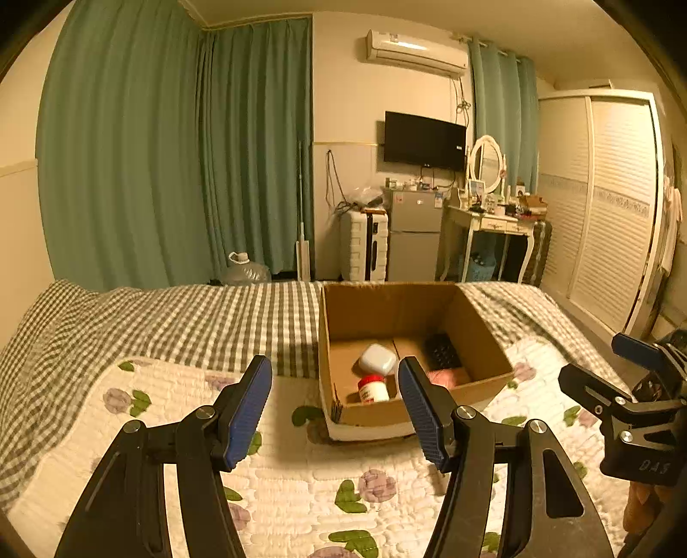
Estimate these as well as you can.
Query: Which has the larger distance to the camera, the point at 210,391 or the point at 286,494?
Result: the point at 210,391
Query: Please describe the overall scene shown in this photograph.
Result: The photograph shows a bedroom viewed over a bed with checked and floral bedding, on which an open container holding several small items has been placed. Dark gripper jaws extend into the foreground, and another gripper is visible at the right edge. Green curtains, household appliances, a dressing table with an oval mirror and a white sliding-door wardrobe line the room behind the bed.
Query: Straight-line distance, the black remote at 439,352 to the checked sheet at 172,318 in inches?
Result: 18.6 in
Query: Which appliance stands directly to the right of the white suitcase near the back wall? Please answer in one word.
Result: Refrigerator
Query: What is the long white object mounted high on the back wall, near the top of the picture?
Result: An air conditioner
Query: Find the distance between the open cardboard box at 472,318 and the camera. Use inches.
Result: 13.3 in
